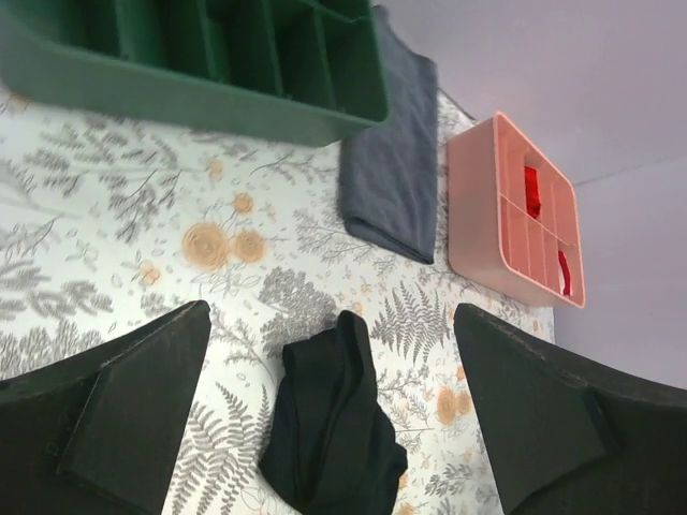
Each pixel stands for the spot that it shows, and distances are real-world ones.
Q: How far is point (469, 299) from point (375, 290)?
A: About 20.5 cm.
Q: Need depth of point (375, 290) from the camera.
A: I'd estimate 47.4 cm.
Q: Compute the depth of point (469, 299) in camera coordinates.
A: The camera is 61.1 cm from point (469, 299).
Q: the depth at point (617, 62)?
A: Somewhere near 59.4 cm.
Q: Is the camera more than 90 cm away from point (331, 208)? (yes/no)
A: no
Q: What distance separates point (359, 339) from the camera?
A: Around 38.9 cm.
